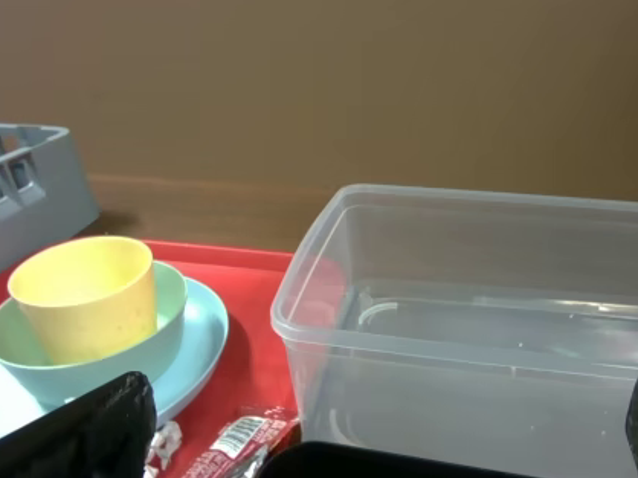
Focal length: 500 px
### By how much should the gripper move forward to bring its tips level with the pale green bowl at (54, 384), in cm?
13.9

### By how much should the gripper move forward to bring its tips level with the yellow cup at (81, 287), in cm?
19.1

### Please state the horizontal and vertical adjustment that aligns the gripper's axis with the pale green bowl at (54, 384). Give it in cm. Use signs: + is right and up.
(-19.0, -12.9)

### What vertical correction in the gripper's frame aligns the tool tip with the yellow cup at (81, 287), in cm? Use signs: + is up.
-9.9

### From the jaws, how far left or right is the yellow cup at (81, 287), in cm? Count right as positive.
-19.7

